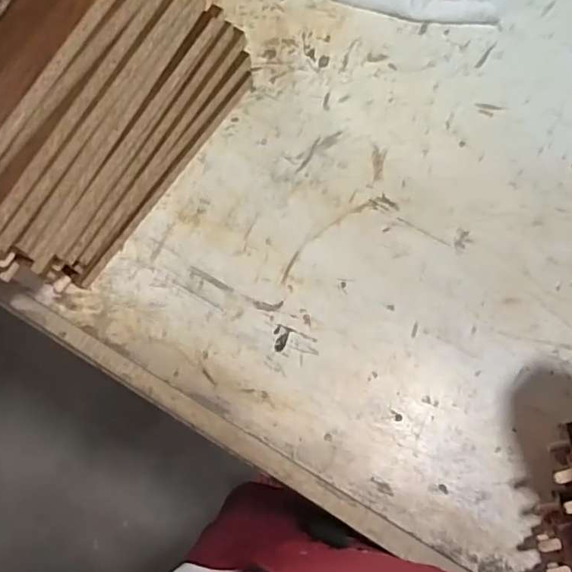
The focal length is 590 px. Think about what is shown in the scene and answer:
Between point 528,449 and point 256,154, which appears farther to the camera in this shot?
point 256,154

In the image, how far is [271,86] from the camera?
0.595 m

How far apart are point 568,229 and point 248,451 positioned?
0.352 metres

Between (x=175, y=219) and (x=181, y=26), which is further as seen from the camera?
(x=175, y=219)

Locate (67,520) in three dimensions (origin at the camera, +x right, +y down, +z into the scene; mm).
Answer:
(-521, 565, 1391)

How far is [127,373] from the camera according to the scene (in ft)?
1.699

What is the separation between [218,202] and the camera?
561 mm

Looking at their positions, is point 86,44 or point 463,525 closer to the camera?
point 86,44

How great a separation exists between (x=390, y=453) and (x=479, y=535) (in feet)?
0.316

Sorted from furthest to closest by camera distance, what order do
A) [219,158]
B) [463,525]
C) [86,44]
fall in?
[219,158] > [463,525] > [86,44]

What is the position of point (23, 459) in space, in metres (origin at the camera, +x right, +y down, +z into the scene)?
(-0.639, 0.427, 1.426)

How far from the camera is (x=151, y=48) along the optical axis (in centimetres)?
46.4

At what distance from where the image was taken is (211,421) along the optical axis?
0.504 m

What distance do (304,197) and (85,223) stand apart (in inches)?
7.77

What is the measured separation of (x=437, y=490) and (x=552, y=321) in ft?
0.597

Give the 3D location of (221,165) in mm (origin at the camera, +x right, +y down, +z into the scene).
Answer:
(-61, -112, 572)

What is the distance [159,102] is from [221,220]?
115mm

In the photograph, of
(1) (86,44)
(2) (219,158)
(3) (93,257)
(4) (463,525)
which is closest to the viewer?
(1) (86,44)

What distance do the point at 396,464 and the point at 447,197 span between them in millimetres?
250

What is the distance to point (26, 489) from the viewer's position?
1.414m

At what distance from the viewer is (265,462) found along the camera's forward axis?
0.493m

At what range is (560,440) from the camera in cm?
48.5

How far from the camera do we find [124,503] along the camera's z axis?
1380mm
